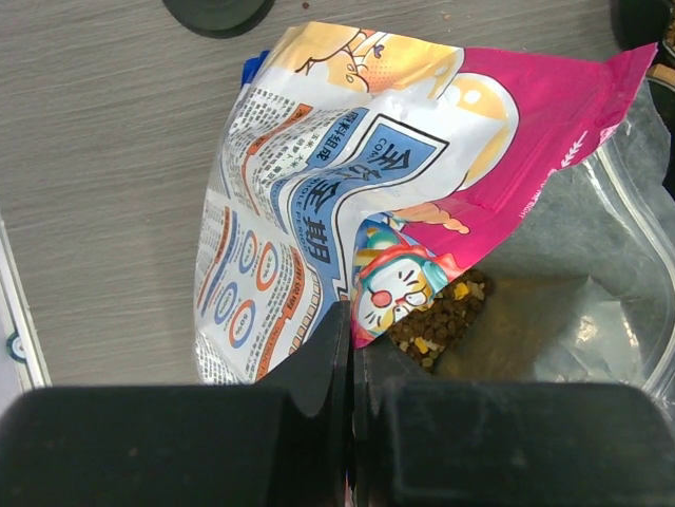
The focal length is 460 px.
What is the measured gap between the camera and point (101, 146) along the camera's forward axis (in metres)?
0.443

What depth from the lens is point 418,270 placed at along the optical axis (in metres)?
0.119

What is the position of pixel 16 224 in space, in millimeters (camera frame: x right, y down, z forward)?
(-317, -29, 462)

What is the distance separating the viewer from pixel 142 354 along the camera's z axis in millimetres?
473

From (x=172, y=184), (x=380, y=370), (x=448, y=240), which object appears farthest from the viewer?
(x=172, y=184)

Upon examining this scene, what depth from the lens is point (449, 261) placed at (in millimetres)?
119

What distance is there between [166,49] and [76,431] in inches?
18.20

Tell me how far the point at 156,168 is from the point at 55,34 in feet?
0.495

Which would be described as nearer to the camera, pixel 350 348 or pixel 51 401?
pixel 51 401

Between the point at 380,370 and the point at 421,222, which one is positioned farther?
the point at 421,222

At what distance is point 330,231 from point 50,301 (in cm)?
43.8

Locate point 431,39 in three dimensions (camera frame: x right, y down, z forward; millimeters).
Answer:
(86, -193, 408)

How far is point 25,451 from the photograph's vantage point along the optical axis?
0.032 metres

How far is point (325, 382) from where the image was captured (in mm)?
82

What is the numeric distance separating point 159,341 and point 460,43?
40.8cm

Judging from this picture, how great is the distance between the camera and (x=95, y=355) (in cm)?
47.6

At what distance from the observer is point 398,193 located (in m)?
0.144

